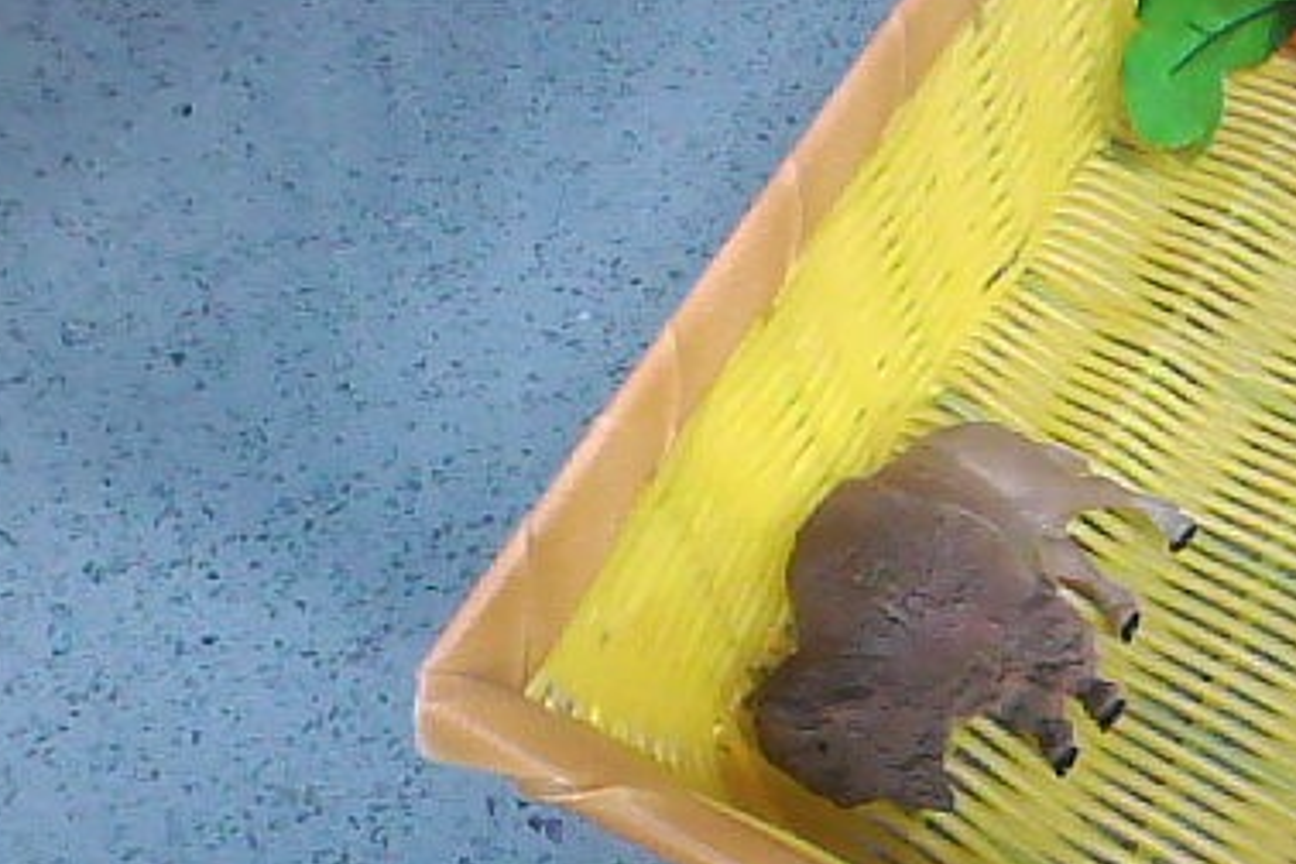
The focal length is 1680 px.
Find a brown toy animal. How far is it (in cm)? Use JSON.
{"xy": [930, 567], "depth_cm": 28.1}
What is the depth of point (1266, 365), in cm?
35.7
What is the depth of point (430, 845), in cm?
29.9
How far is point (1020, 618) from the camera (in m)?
0.282
